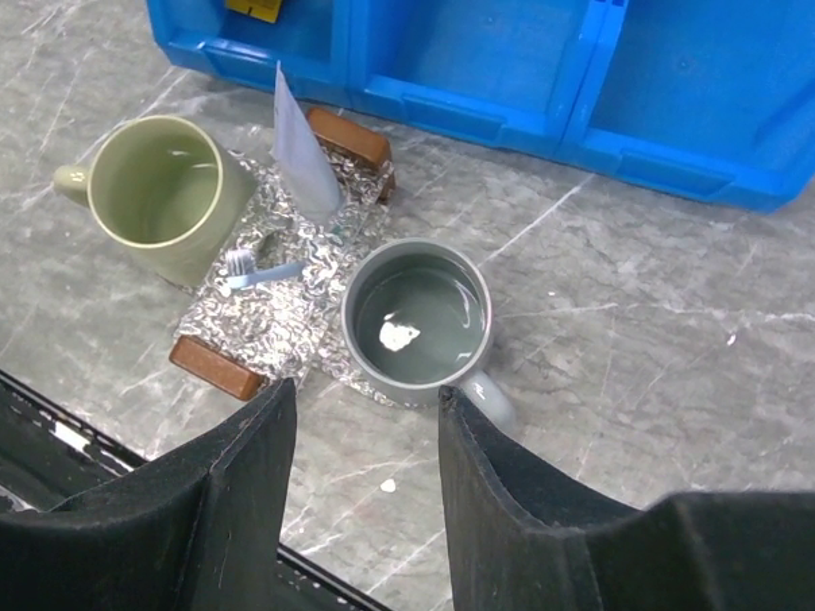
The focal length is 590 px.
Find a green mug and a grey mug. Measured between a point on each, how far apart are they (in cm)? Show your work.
Green mug: at (166, 189), depth ≈ 44.8 cm
Grey mug: at (416, 296), depth ≈ 41.9 cm
Gap in the image plane ≈ 20.7 cm
Depth gap = 44.8 − 41.9 = 2.9 cm
Distance = √(gap in the image plane² + depth gap²) = √(20.7² + 2.9²) = 20.9 cm
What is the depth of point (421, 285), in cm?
40.9
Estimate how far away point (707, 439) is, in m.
0.40
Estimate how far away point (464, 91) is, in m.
0.46
